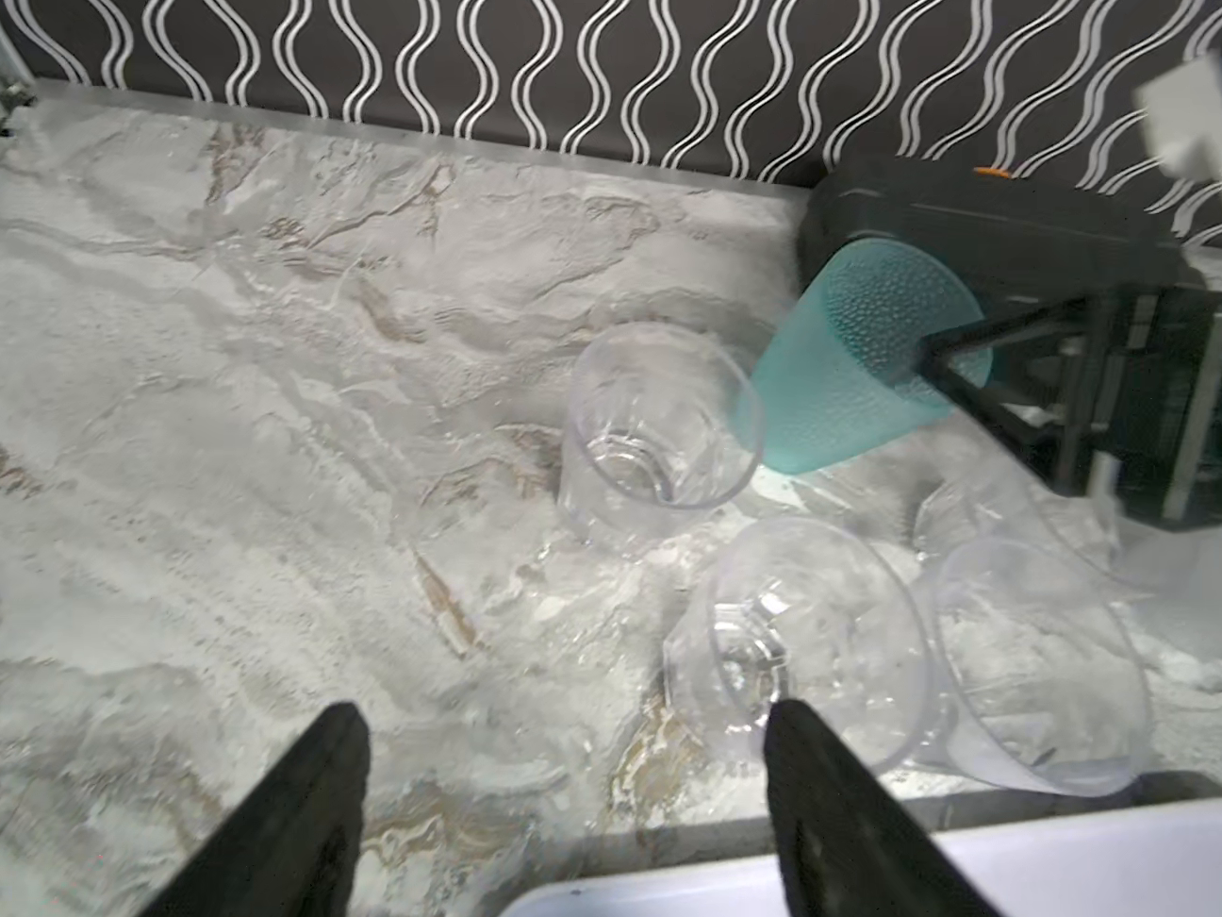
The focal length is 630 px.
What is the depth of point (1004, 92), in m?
0.463
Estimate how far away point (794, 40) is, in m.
0.433
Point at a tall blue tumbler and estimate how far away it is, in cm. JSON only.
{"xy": [846, 396], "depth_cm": 27.7}
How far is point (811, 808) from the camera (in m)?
0.080
